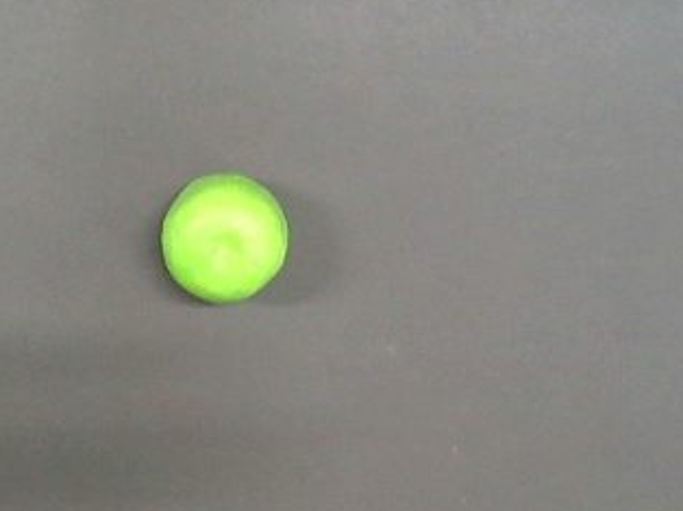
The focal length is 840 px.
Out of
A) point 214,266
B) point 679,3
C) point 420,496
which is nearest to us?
point 214,266

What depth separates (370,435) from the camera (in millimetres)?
586

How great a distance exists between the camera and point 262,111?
54.5 cm

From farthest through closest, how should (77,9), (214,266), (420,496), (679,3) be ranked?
(420,496)
(679,3)
(77,9)
(214,266)

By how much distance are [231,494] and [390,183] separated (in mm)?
243

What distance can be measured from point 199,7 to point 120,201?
13.3 centimetres

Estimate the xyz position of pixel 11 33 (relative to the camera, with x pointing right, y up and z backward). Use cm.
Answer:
(-20.8, 14.0, -52.3)

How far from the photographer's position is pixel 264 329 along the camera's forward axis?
0.57 metres

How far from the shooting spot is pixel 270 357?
0.57m

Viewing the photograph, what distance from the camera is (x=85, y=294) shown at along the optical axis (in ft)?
1.81

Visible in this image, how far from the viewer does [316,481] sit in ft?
1.93

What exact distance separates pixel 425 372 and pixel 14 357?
0.28 m

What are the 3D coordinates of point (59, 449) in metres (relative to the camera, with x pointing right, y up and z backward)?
(-0.197, -0.135, -0.568)

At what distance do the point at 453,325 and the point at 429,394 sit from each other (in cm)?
5.2

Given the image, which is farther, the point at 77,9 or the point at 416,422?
the point at 416,422

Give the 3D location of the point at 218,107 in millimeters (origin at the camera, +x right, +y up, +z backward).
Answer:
(-79, 95, -542)

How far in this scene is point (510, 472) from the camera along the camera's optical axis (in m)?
0.60

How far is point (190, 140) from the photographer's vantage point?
543 millimetres

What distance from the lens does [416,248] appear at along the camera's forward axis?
1.864 ft

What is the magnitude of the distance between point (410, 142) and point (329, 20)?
0.09 metres

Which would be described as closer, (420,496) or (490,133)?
(490,133)

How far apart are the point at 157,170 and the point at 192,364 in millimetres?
132

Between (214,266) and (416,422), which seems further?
(416,422)
